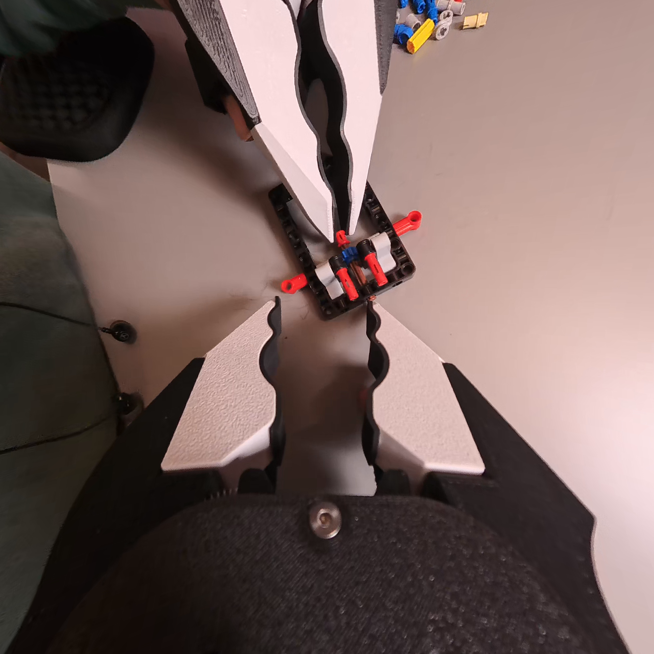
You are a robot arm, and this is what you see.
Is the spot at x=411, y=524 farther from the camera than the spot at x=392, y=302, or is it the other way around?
the spot at x=392, y=302
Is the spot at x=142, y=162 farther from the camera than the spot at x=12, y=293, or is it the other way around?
the spot at x=142, y=162
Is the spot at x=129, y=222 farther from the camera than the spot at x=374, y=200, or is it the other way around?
the spot at x=129, y=222
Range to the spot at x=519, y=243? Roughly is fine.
about 6 in
